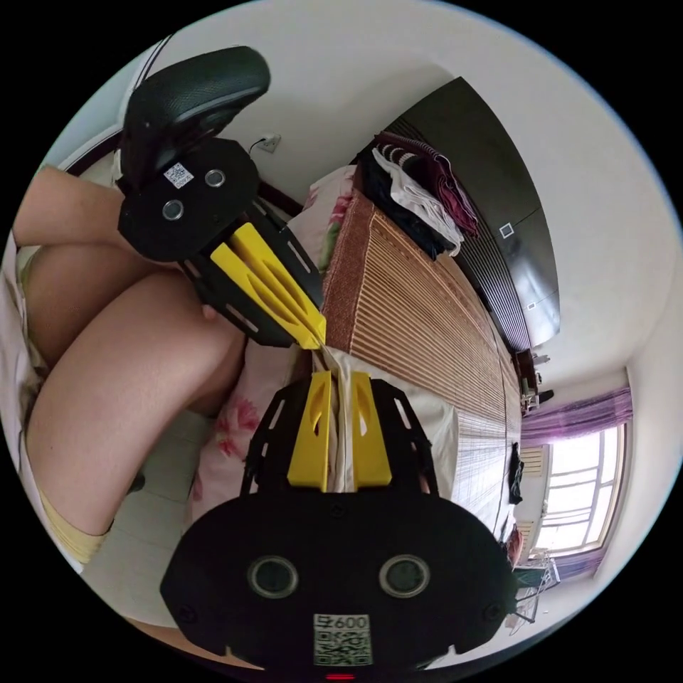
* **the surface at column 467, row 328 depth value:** 1130 millimeters
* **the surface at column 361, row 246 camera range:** 620 millimeters
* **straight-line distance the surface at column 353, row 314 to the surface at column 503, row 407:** 1893 millimeters
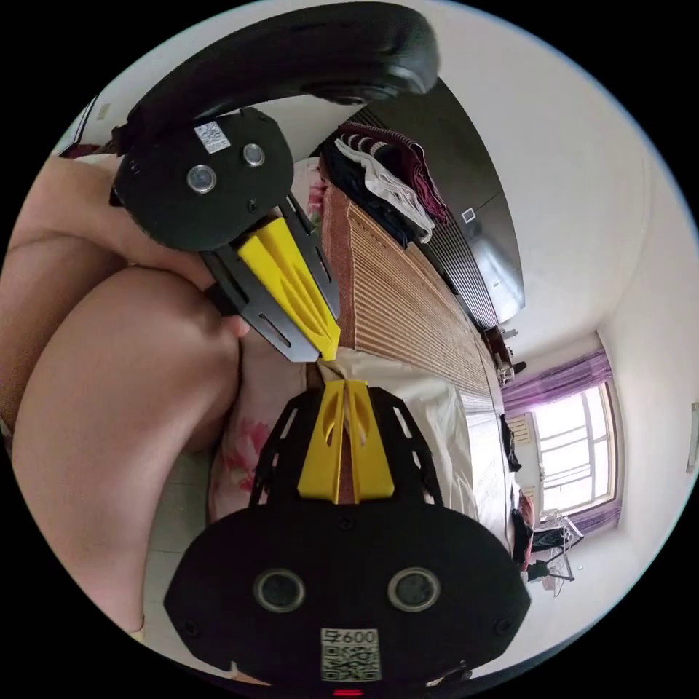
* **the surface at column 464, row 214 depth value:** 1576 millimeters
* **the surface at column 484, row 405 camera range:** 1390 millimeters
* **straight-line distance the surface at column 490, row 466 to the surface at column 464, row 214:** 2276 millimeters
